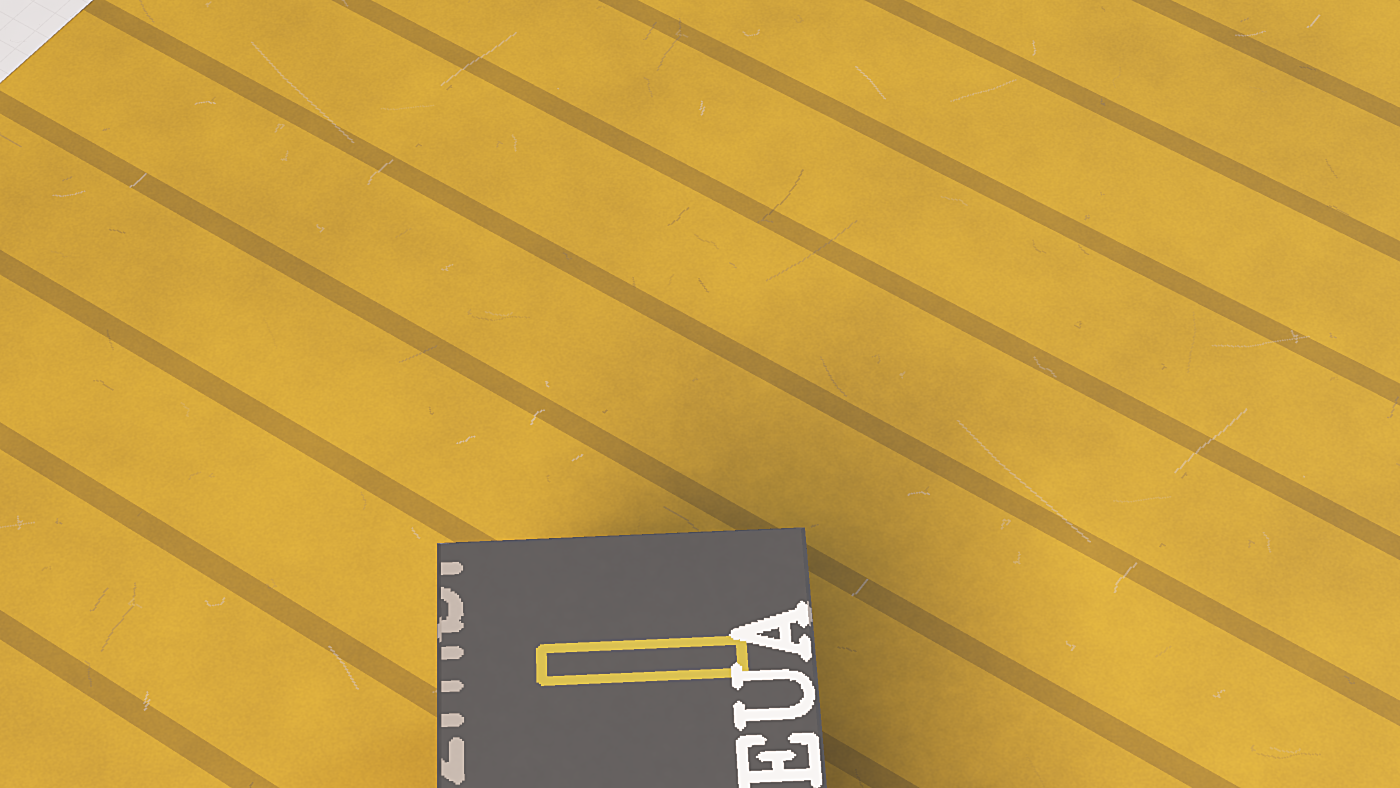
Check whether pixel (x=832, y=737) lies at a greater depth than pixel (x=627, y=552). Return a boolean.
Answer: true
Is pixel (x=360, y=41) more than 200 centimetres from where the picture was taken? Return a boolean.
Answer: false
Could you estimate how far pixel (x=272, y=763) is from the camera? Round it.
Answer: About 73 centimetres from the camera.
